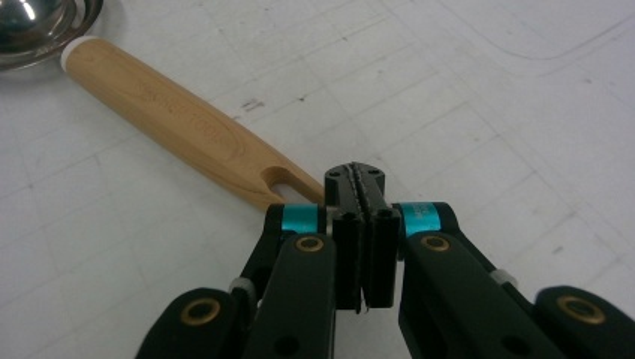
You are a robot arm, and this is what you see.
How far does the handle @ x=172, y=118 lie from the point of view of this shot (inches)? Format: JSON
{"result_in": 4.5}

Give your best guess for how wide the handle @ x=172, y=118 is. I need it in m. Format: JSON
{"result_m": 0.022}

